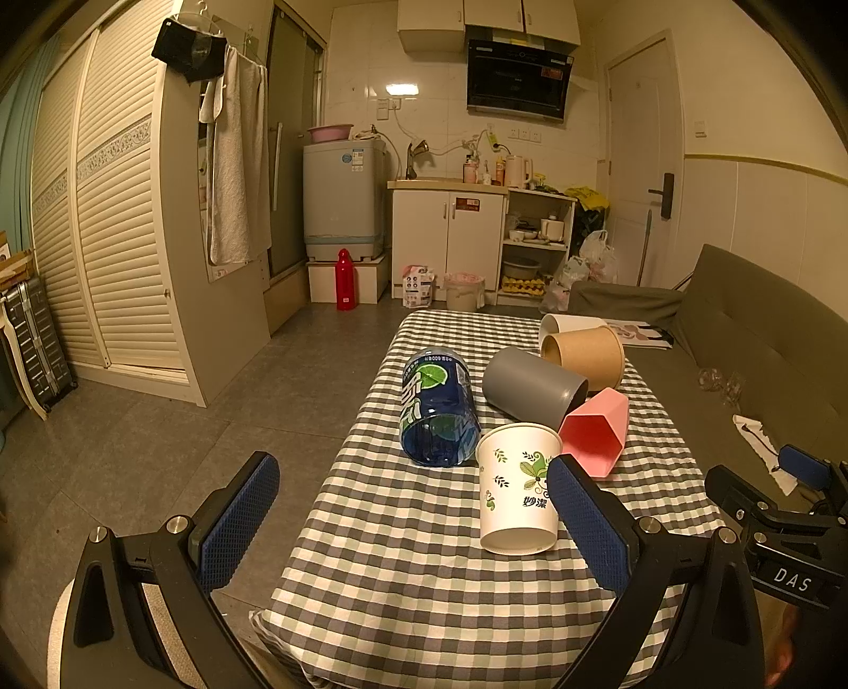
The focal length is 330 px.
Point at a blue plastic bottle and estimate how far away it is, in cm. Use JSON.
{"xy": [436, 408], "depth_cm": 25.7}
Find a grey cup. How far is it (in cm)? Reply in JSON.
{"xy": [532, 383], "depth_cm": 30.4}
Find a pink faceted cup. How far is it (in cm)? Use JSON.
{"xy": [595, 436], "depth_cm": 27.4}
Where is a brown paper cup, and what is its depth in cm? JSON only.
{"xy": [585, 355], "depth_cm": 34.4}
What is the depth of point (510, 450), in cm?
21.6
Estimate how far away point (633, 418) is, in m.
0.33
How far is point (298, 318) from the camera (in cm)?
189.1
